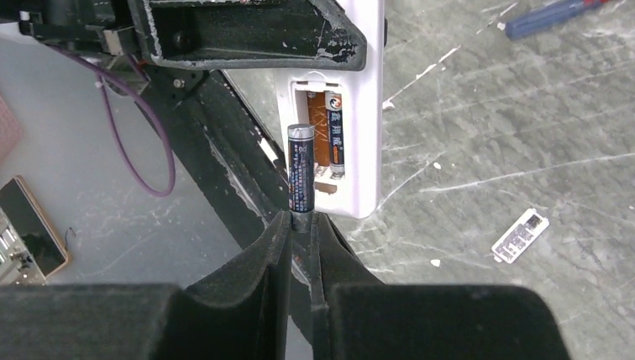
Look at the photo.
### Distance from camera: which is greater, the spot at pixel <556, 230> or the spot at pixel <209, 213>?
the spot at pixel <209, 213>

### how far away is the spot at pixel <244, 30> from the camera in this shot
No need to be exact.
14 cm

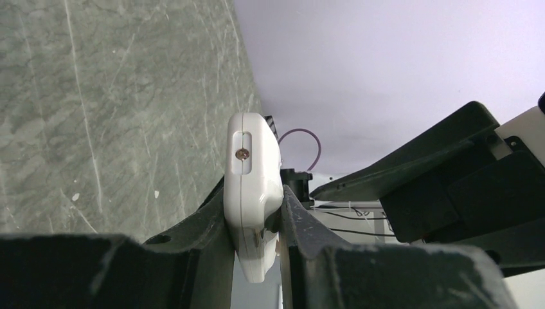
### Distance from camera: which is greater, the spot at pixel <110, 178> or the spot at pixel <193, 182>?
the spot at pixel <193, 182>

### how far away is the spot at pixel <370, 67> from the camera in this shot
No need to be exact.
65 cm

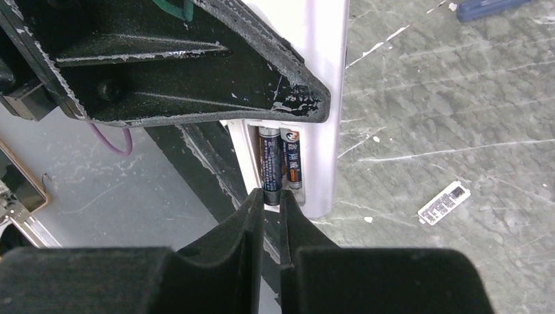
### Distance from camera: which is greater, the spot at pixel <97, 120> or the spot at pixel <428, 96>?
the spot at pixel <428, 96>

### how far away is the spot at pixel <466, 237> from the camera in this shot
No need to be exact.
34 cm

